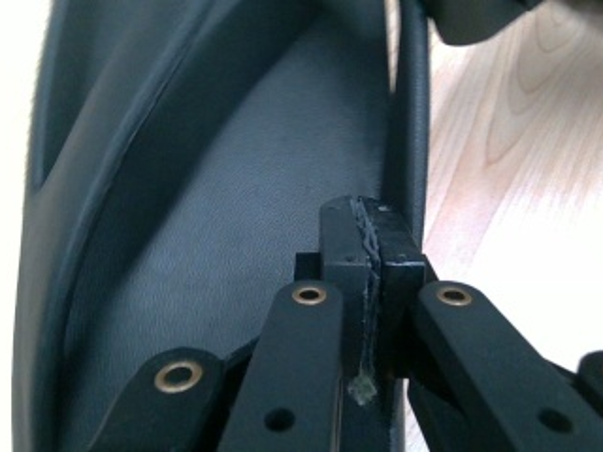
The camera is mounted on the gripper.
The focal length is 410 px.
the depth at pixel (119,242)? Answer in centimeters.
11.5 centimeters.
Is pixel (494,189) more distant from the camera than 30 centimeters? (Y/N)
N.
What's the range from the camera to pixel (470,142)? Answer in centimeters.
16.8 centimeters.
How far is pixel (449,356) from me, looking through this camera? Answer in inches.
2.4 inches.
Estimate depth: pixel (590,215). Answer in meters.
0.170 meters.
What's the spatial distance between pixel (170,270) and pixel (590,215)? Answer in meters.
0.170 meters.
